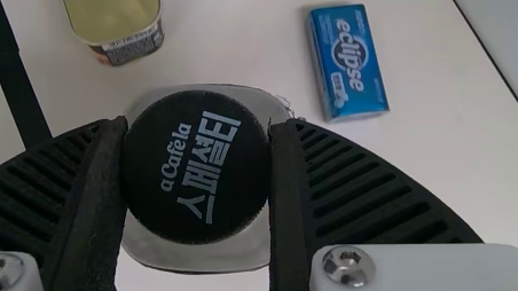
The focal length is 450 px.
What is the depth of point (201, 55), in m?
0.315
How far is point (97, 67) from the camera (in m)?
0.309
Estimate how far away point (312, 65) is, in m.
0.317
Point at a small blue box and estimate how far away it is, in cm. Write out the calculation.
Location: (350, 63)
Edge pixels: (335, 6), (357, 117)
Span in the image = √((357 − 335)² + (117 − 6)²) = 113 px
True span ≈ 7.8 cm
Depth = focal length × true span ÷ span in the image = 450 × 7.8 ÷ 113 = 31.1 cm
